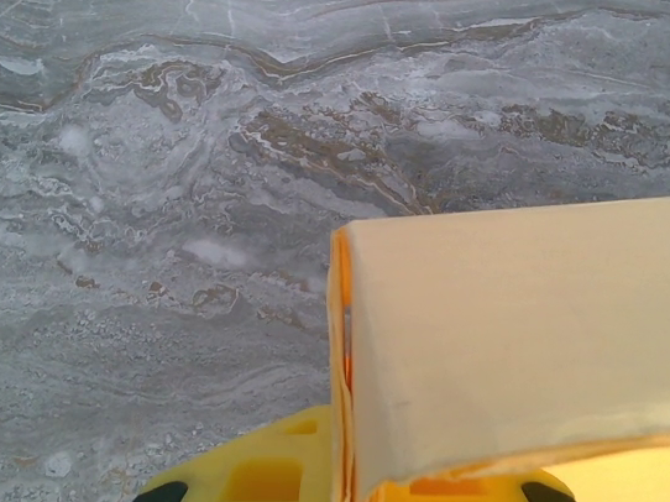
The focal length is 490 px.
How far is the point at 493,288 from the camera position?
0.295 ft

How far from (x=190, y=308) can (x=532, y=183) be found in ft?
0.67

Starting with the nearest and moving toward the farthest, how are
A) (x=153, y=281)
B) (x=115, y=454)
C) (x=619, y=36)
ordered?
1. (x=115, y=454)
2. (x=153, y=281)
3. (x=619, y=36)

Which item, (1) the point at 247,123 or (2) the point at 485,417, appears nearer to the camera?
(2) the point at 485,417

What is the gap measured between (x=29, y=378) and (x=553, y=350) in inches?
8.96

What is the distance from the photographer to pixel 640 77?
0.33 metres

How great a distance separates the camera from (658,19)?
0.36 meters

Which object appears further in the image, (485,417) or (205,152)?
(205,152)

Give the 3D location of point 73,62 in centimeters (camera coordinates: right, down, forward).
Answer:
(-16.3, -11.8, 30.3)

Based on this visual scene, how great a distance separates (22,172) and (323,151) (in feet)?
0.54

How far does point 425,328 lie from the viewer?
3.23 inches

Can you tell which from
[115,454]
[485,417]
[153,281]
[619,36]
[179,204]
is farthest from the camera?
[619,36]

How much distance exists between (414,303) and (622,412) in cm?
3.6

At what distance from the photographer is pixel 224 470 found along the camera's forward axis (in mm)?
66

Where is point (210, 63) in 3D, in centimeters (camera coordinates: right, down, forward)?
(-7.9, -12.0, 31.0)

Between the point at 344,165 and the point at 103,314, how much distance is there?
150 millimetres

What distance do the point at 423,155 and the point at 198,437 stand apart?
0.638 ft

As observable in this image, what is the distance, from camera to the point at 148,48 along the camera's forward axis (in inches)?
12.31

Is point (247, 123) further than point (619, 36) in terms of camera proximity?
No

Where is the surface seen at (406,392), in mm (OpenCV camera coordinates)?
(11, 21, 72)

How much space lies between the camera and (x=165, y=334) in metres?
0.23

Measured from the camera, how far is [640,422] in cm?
6.4

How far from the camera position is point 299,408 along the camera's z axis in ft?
0.72
